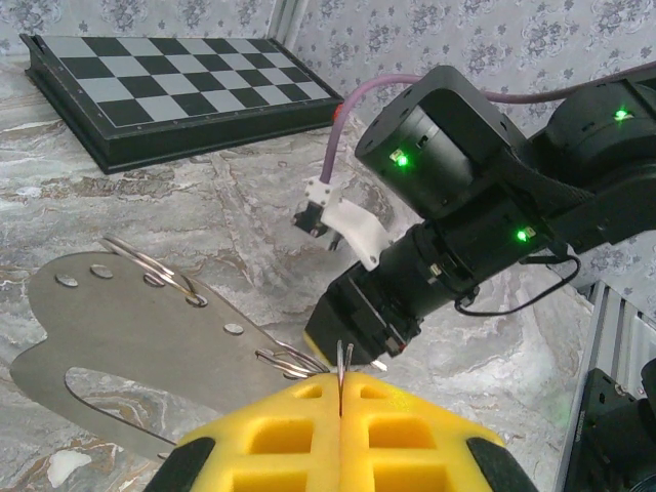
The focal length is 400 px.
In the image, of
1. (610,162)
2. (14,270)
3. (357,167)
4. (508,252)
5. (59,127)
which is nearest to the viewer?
(610,162)

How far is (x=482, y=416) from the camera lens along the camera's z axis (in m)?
0.381

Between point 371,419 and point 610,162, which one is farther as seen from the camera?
point 610,162

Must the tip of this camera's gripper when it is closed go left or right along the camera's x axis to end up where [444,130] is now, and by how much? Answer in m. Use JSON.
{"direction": "right", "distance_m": 0.057}

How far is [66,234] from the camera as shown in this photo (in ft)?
1.102

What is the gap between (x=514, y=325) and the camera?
48.7 centimetres

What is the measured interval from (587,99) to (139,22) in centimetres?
59.9

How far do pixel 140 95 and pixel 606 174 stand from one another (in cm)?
43.2

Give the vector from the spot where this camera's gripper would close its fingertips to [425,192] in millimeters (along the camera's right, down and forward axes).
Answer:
(50, -65, 132)

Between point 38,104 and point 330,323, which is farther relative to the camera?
point 38,104

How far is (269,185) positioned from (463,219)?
28.8 cm

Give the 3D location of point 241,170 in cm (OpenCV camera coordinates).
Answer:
(-10.8, -9.0, 47.6)

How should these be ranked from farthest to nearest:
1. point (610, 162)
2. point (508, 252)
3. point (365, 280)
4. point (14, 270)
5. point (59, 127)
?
point (59, 127) → point (14, 270) → point (365, 280) → point (508, 252) → point (610, 162)

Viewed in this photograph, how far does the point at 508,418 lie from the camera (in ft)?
1.283

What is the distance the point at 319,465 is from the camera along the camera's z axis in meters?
0.057

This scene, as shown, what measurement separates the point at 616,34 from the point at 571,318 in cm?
37.8

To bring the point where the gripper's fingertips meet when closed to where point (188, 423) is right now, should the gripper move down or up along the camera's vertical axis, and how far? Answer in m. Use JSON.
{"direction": "down", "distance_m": 0.089}

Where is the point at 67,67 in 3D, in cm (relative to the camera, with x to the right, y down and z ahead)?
(-27.6, -18.6, 41.3)

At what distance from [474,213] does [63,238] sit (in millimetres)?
324

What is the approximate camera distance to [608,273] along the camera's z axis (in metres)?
0.634

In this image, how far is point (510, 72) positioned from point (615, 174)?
0.491m

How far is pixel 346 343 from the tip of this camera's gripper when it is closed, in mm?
201

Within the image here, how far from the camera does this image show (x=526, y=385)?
429mm

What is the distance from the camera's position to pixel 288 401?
7.6cm

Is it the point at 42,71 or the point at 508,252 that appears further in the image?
the point at 42,71

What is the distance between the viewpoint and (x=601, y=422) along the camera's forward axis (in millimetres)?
406

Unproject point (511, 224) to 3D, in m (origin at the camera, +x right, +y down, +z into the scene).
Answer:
(0.102, -0.012, 0.228)
